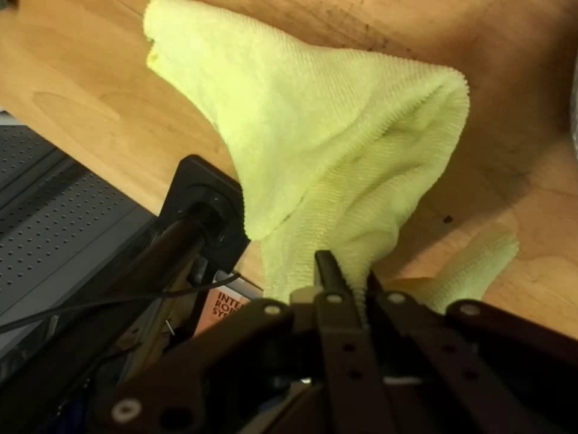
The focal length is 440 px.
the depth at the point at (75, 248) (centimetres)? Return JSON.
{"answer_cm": 97}
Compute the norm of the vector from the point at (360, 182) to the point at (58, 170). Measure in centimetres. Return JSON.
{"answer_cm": 95}
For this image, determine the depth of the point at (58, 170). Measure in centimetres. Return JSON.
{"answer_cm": 95}
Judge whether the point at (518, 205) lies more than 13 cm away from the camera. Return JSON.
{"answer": true}
